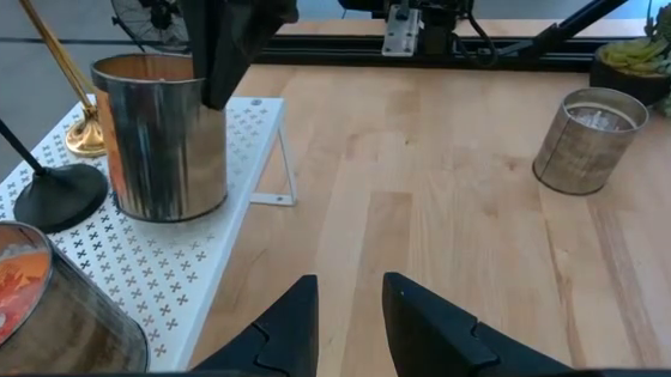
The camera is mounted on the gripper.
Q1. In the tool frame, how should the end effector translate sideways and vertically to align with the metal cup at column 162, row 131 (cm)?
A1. left by 9.3 cm / up by 2.8 cm

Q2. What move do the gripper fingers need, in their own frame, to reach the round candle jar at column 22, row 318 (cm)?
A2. left by 11.1 cm / down by 2.3 cm / forward by 1.8 cm

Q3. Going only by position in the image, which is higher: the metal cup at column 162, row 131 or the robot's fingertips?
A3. the metal cup at column 162, row 131

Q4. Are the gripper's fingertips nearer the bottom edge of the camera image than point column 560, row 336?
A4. no

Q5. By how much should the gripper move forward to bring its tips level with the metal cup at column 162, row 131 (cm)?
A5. about 12.1 cm

